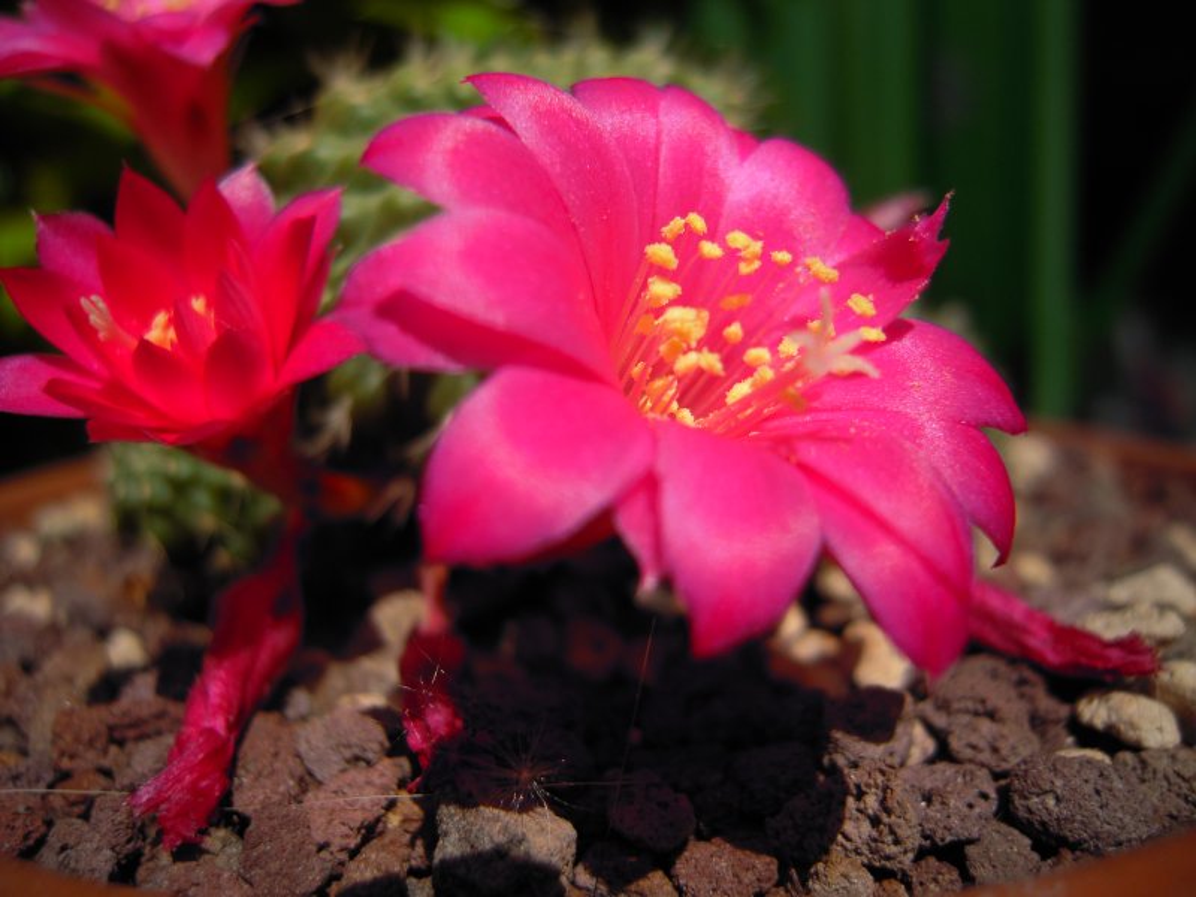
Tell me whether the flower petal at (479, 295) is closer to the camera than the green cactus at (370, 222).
yes
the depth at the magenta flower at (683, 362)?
Maybe 9.6 cm.
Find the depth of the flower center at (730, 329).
About 10.0 cm.
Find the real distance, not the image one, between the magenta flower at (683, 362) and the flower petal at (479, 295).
Just about 1.6 cm.
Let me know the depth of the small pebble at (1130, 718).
It's about 10.0 cm away.
